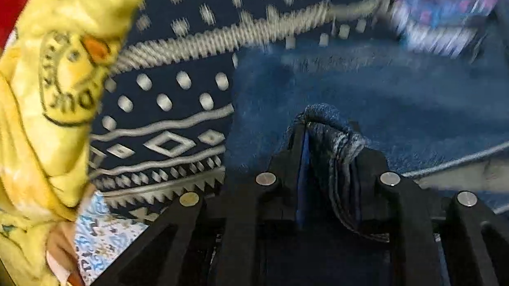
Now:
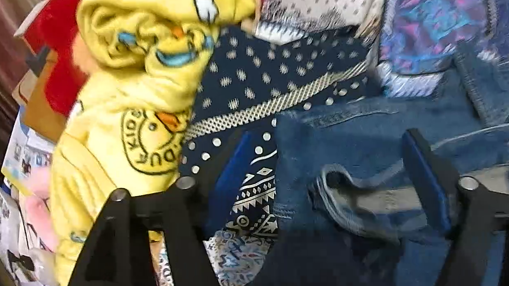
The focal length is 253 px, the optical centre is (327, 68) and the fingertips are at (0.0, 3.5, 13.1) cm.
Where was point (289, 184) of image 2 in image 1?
[247, 163]
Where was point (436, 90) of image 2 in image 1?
[469, 49]
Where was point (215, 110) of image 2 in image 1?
[152, 33]
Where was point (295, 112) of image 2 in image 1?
[271, 47]
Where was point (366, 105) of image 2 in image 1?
[377, 53]
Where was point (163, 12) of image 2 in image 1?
out of view
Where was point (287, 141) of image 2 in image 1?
[253, 87]
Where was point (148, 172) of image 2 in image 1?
[59, 122]
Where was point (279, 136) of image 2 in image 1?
[240, 80]
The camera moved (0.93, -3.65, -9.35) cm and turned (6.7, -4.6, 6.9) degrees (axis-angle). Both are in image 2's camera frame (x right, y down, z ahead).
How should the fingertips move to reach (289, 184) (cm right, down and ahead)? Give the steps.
Same point in image 1: (247, 163)
Lens distortion: too large to triangulate
Depth ≈ 20.9 cm
Right of the camera ≈ -3.4 cm
Down from the camera ≈ 10.4 cm
Offset = (right, down, depth) - fingertips = (-3.4, 10.4, 20.9) - (0.0, 3.5, 13.1) = (-3.4, 6.9, 7.8) cm
Would closing now pinch that exact spot? no
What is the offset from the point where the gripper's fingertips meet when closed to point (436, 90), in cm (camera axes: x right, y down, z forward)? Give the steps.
Same point in image 1: (469, 49)
Lens distortion: too large to triangulate
Depth ≈ 28.2 cm
Right of the camera ≈ 13.0 cm
Down from the camera ≈ 2.5 cm
Offset = (right, down, depth) - fingertips = (13.0, 2.5, 28.2) - (0.0, 3.5, 13.1) = (13.0, -1.0, 15.1) cm
Would closing now pinch that exact spot? no
